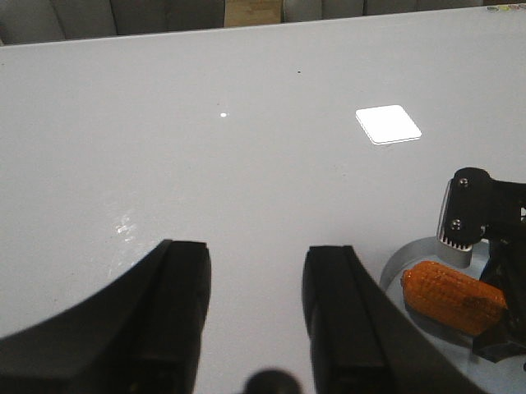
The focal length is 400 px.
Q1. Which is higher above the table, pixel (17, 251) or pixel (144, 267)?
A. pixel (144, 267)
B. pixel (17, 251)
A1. A

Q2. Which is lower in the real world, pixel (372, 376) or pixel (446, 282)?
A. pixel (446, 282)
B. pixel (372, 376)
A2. A

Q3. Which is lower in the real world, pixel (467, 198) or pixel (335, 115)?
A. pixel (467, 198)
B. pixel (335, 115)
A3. B

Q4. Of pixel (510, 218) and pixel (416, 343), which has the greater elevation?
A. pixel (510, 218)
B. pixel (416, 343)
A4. B

